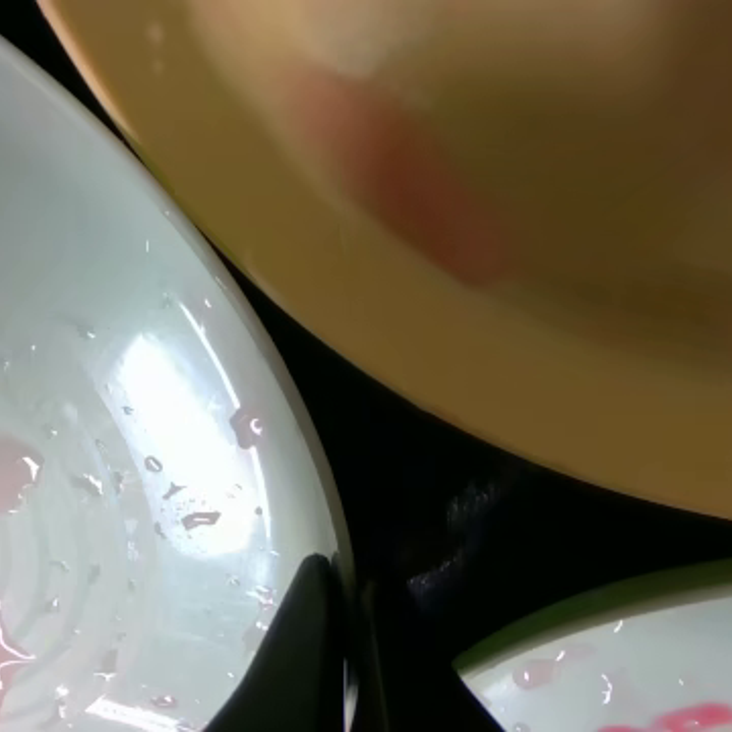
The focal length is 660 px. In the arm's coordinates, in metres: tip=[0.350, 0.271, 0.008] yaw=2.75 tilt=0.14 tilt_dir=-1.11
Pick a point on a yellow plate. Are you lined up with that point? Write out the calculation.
Yellow plate: pixel (604, 224)
Spot straight below the gripper: (341, 543)
Offset right in the picture ≈ 0.035 m
Offset up in the picture ≈ 0.052 m
Picture right, in the arm's axes = (cos(yaw), sin(yaw)) = (cos(2.75), sin(2.75)) = (-0.924, 0.382)
Picture up, in the arm's axes = (-sin(yaw), cos(yaw)) = (-0.382, -0.924)
Move = offset right × picture right + offset up × picture up = 0.035 × (-0.924, 0.382) + 0.052 × (-0.382, -0.924) = (-0.052, -0.035) m
Goal = tip + move = (0.350, 0.271) + (-0.052, -0.035) = (0.298, 0.236) m
Distance to move = √((-0.052)² + (-0.035)²) = 0.063 m
Lined up (within 0.02 m)? 0.063 ≥ 0.02, so no
